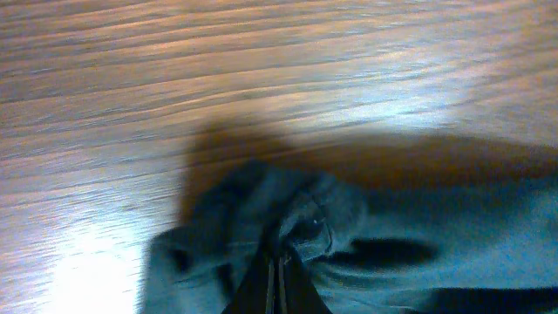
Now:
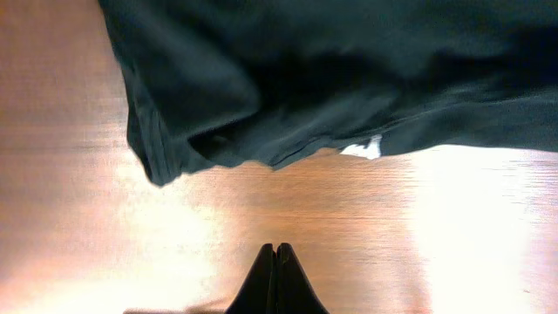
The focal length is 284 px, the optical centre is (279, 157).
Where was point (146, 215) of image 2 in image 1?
out of view
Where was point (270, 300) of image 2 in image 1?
on the gripper
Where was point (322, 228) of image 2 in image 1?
out of view
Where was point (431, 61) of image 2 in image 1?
out of view
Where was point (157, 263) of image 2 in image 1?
out of view
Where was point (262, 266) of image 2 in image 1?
on the gripper
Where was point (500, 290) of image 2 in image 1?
out of view
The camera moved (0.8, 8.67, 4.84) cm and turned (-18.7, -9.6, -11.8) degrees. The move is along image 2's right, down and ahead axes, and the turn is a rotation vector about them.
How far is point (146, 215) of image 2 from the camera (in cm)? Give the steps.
Same point in image 1: out of view, so can't triangulate
Estimated depth ≈ 22.9 cm
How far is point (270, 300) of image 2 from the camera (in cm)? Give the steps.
Same point in image 1: it moves with the camera, so can't triangulate
Estimated depth ≈ 6.1 cm
